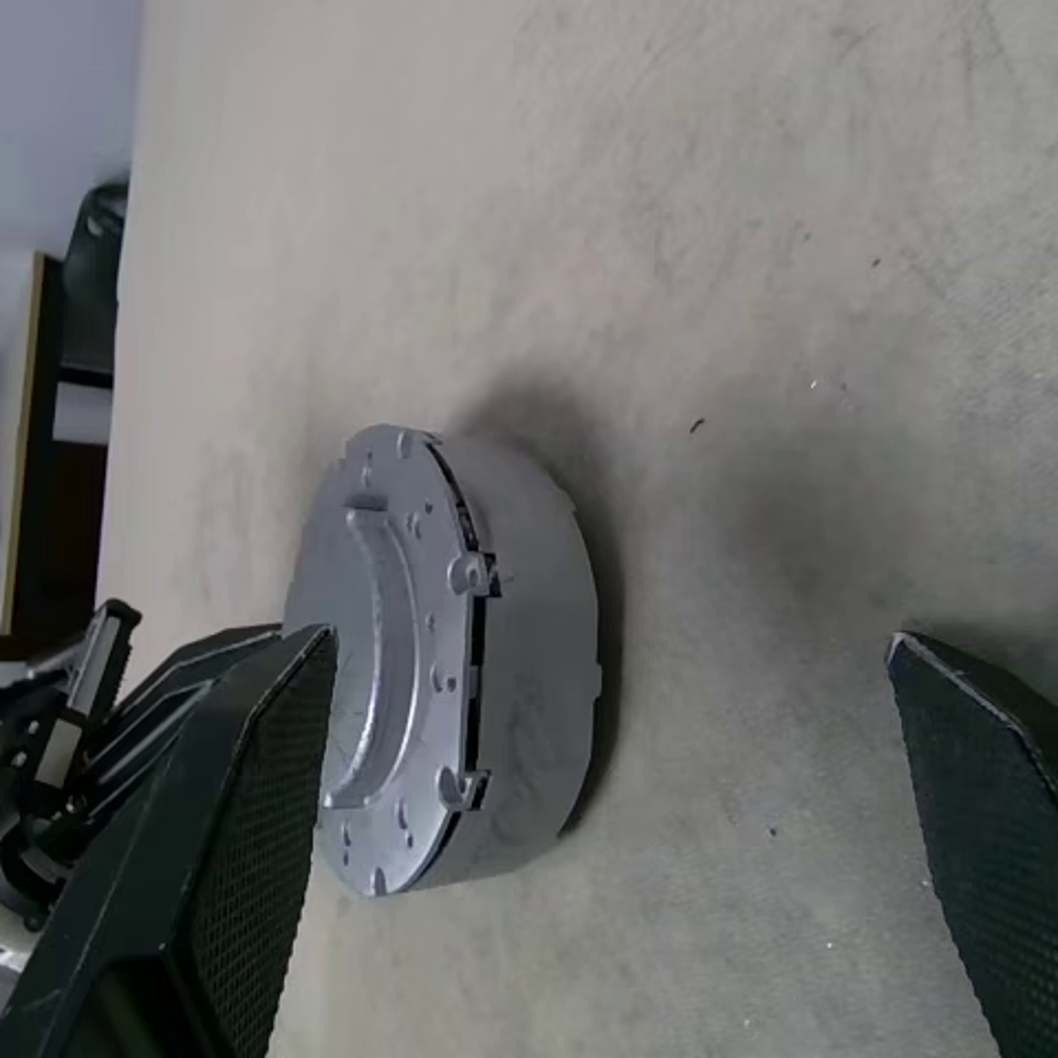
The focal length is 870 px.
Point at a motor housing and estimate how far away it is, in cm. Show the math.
Pixel: (523, 640)
Opposite edges: (412, 431), (481, 878)
Size in the image = √((481 − 412)² + (878 − 431)²) = 452 px
Actual size ≈ 7.4 cm
Distance from the camera = focal length × actual size / size in the image = 870 × 7.4 / 452 = 14.2 cm
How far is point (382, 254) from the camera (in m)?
0.235
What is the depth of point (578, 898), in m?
0.142
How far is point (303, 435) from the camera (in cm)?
28.2
